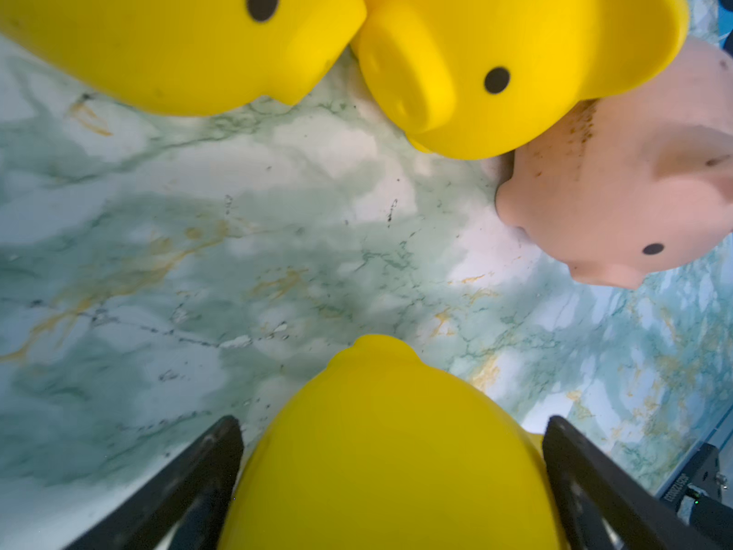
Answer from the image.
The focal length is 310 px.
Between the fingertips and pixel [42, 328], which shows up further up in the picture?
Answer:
pixel [42, 328]
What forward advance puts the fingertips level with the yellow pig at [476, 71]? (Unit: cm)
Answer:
5
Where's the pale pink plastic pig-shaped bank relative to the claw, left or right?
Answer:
right
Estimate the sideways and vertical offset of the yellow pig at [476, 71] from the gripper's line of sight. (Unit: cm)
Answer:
right: 3, then up: 9
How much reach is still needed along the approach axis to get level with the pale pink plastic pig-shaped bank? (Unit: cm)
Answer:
6
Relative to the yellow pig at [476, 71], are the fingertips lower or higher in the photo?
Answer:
lower
